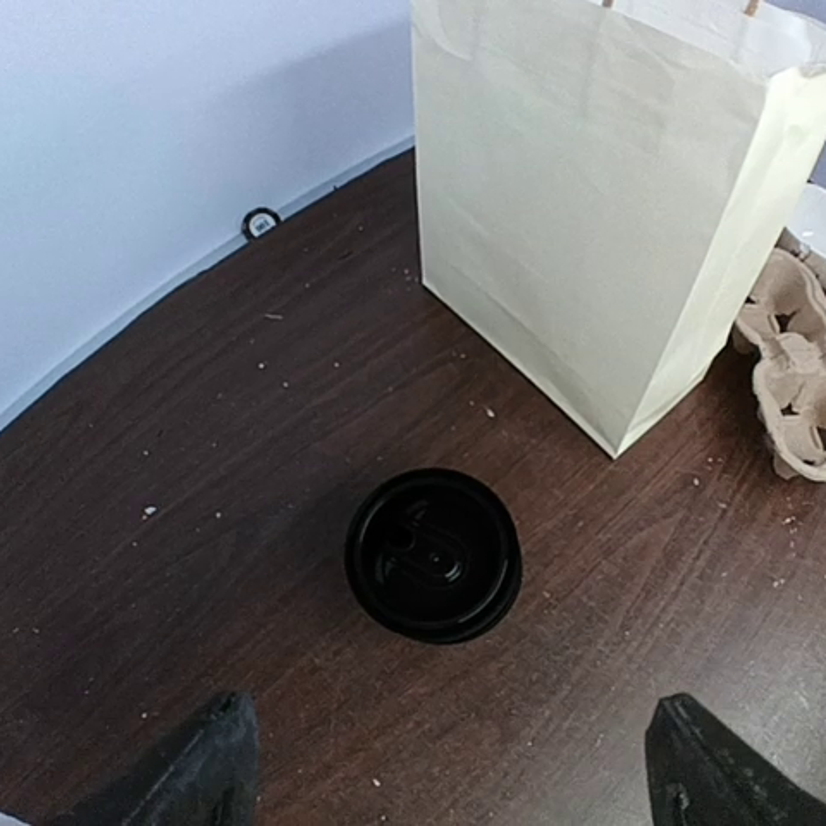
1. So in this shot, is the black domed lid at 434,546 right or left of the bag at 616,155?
Left
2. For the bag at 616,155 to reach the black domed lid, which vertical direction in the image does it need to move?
Down
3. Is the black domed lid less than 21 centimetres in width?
Yep
